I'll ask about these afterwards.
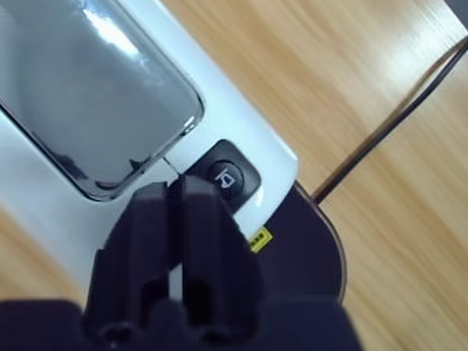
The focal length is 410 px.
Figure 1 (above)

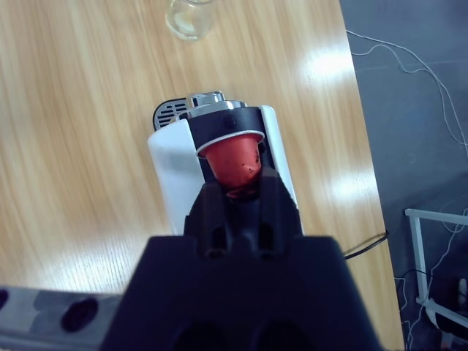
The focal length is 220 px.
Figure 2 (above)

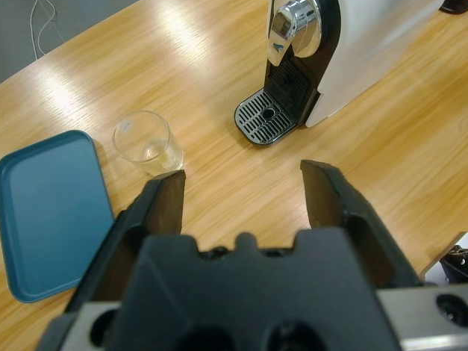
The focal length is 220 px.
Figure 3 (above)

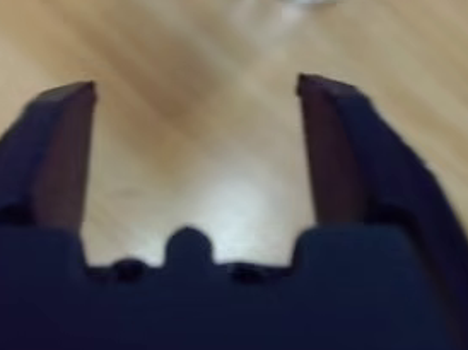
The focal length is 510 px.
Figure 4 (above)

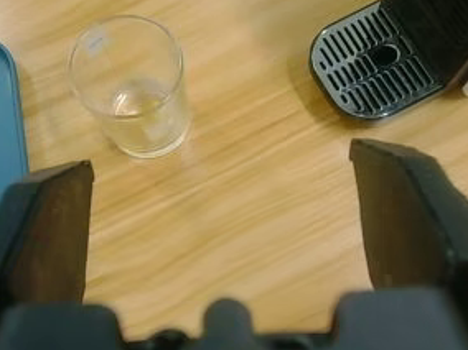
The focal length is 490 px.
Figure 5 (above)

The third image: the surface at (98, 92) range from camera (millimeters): 407
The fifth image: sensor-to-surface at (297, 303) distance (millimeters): 341
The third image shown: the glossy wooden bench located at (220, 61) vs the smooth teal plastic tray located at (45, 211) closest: smooth teal plastic tray
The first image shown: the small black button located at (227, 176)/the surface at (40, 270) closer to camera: small black button located at (227, 176)
